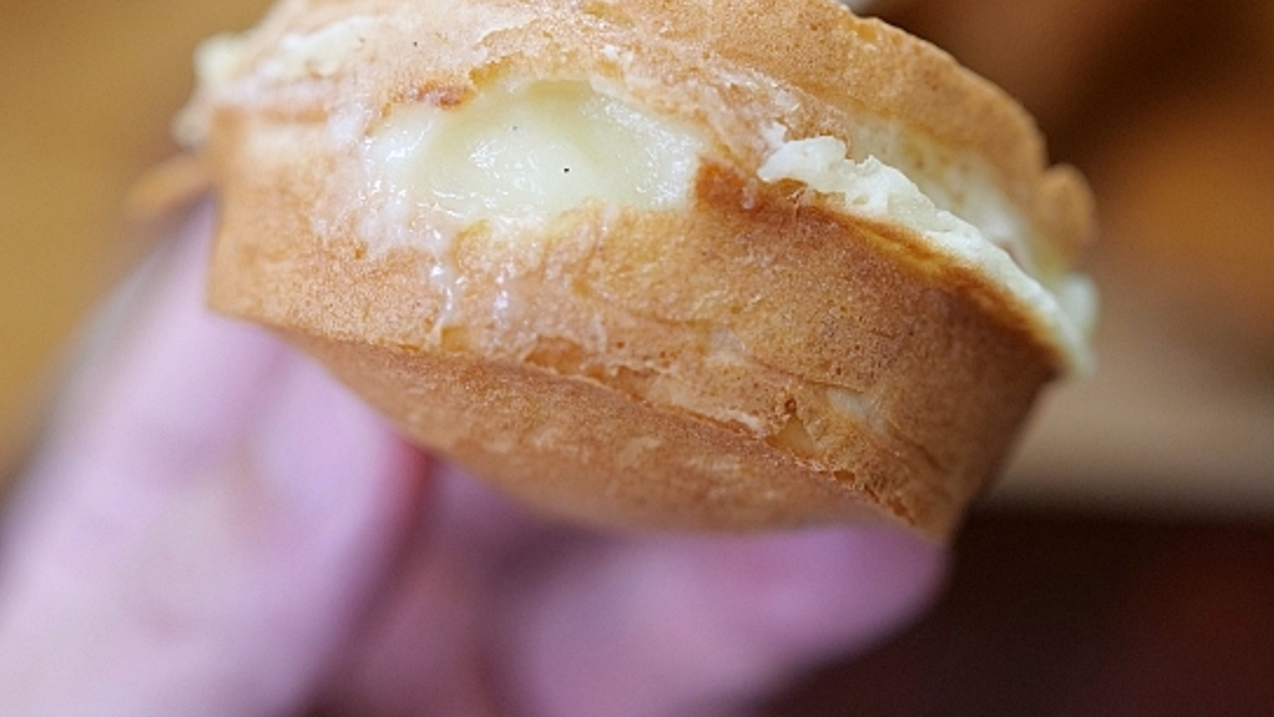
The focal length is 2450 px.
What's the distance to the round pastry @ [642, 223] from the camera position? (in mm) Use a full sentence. Looking through the camera, the round pastry @ [642, 223] is about 190 mm away.
